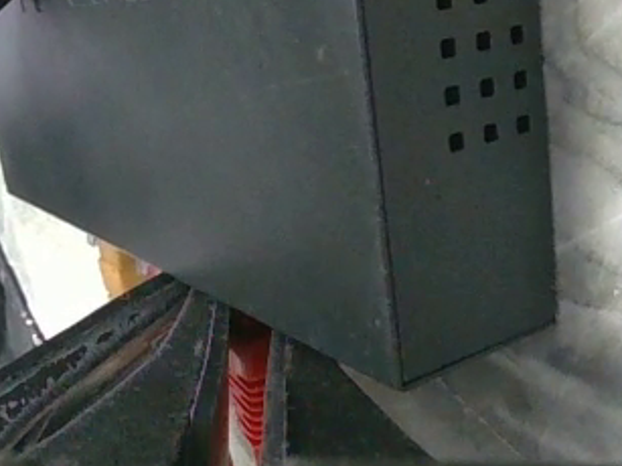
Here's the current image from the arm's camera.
the point at x=264, y=359 z distance from camera: 4.3 inches
lens-to-point at x=414, y=313 distance: 3.7 inches
the point at x=434, y=98 observed depth: 3.6 inches
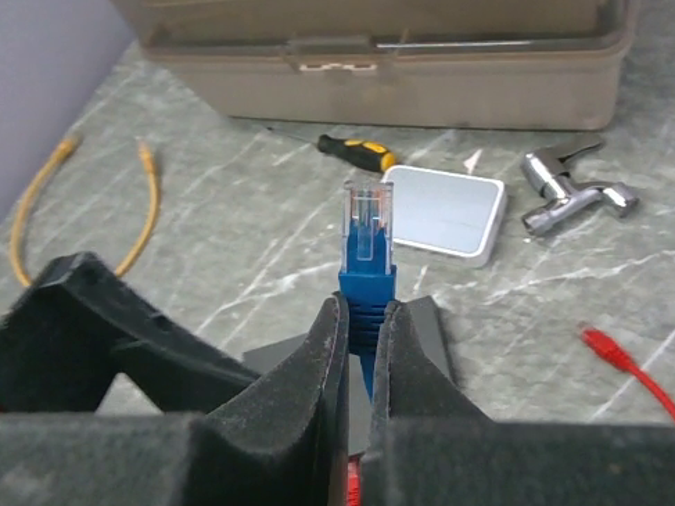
the point at x=527, y=162 z distance from camera: 18.1 inches
lens-to-point at x=581, y=229 distance: 17.6 inches
the point at x=239, y=167 observed depth: 24.2 inches
